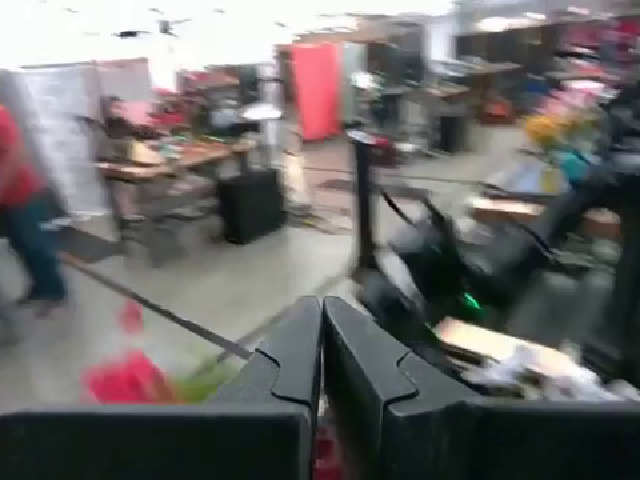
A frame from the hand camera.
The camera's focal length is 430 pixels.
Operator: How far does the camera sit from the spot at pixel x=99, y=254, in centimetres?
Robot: The distance from the camera to the spot at pixel x=99, y=254 is 390.1 cm.
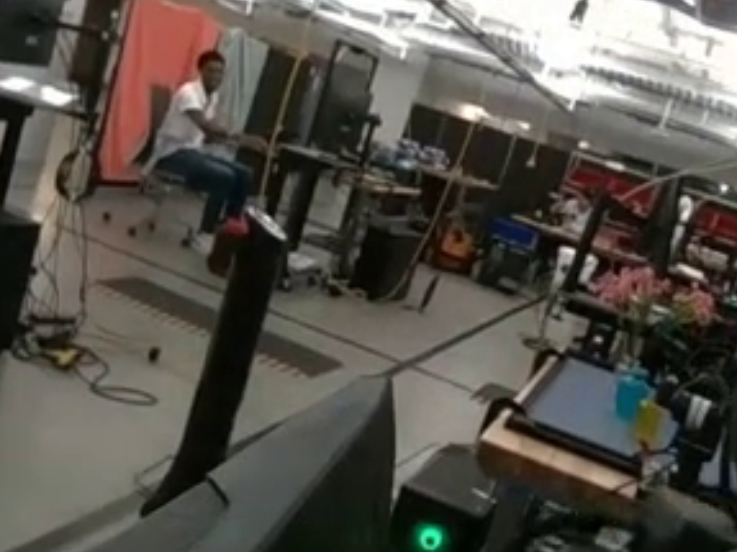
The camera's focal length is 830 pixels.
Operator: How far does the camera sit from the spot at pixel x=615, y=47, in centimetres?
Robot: The distance from the camera to the spot at pixel x=615, y=47 is 540.7 cm.
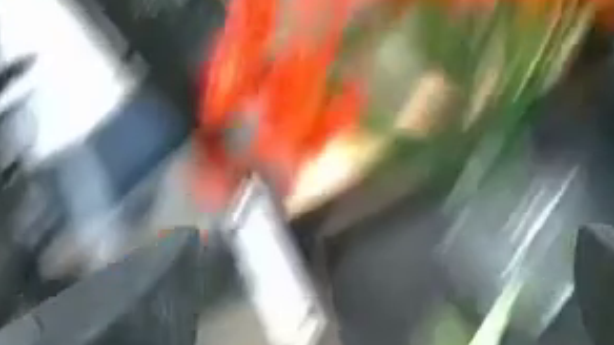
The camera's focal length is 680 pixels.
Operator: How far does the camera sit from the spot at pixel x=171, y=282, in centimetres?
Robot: The distance from the camera to the spot at pixel x=171, y=282 is 9.1 cm.
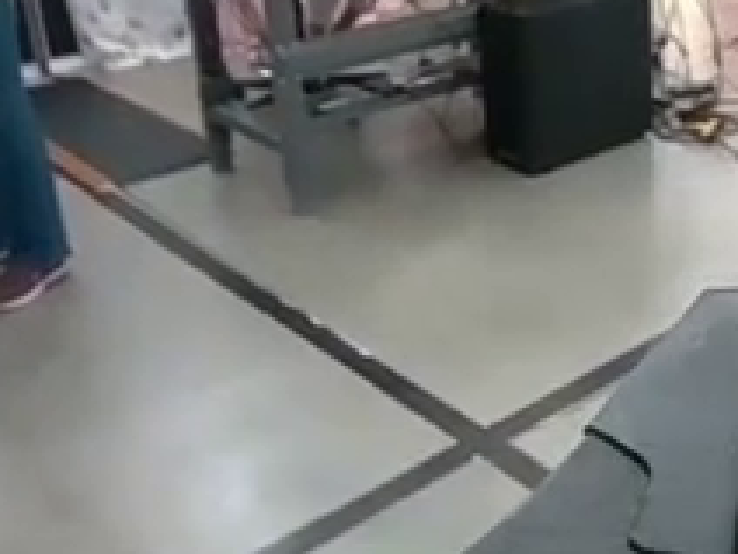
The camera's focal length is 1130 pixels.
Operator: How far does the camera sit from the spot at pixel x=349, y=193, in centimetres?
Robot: The distance from the camera to the spot at pixel x=349, y=193 is 381.5 cm.
